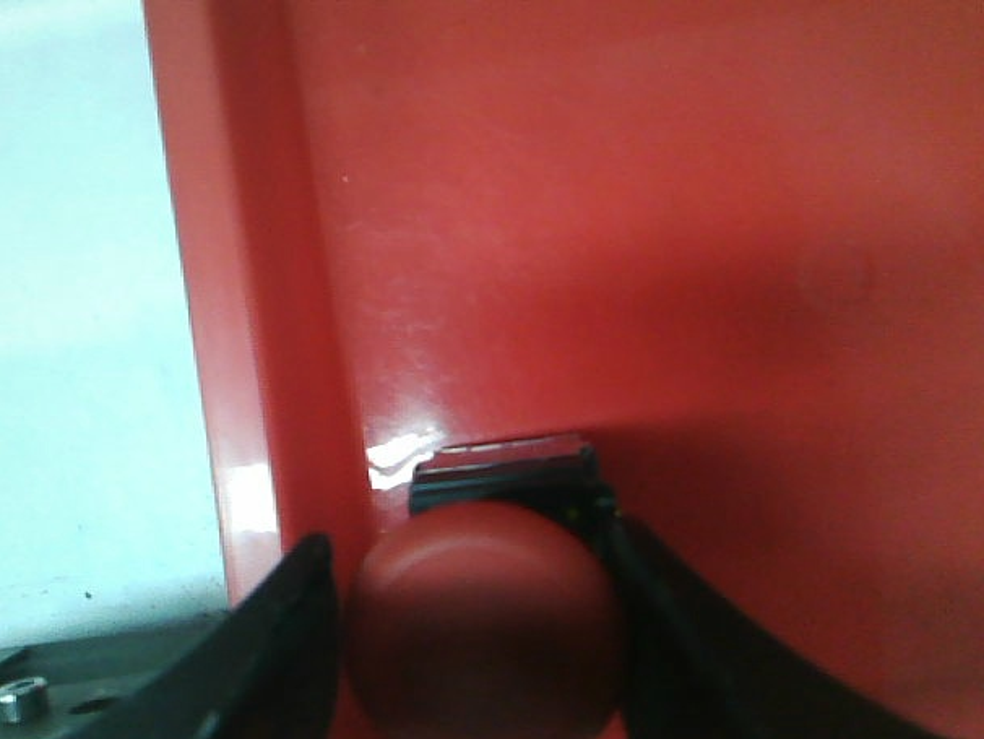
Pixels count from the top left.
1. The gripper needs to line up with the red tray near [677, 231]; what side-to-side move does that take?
Looks like 4.4 cm right.
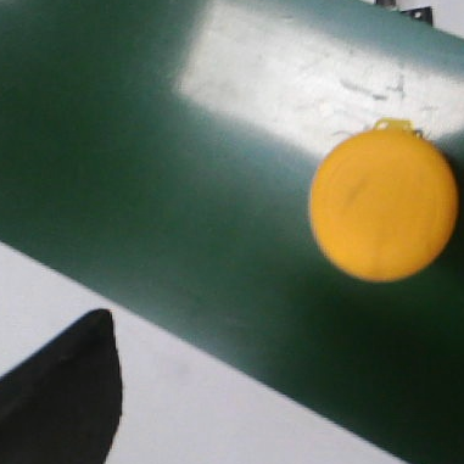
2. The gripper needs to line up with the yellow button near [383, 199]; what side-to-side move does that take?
Looks like 1.5 cm right.
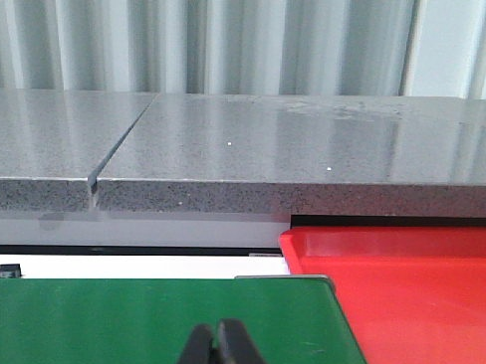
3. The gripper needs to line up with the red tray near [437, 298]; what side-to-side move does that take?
Looks like 21.8 cm right.
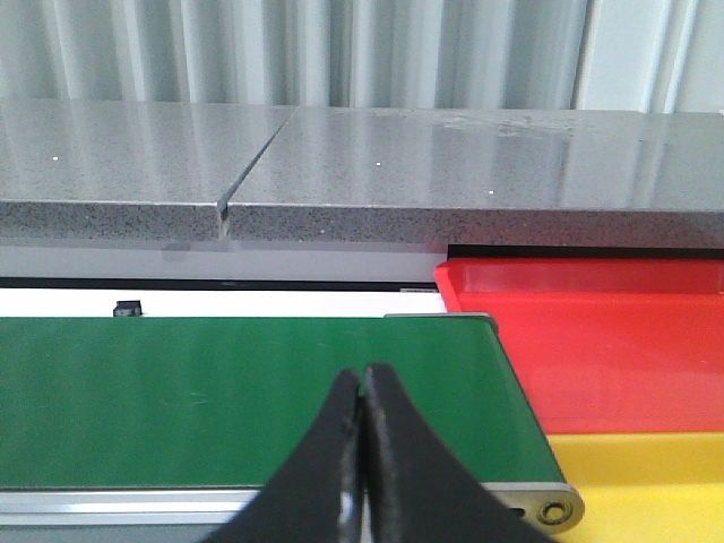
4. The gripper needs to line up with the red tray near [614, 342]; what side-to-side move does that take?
Looks like 21.7 cm right.
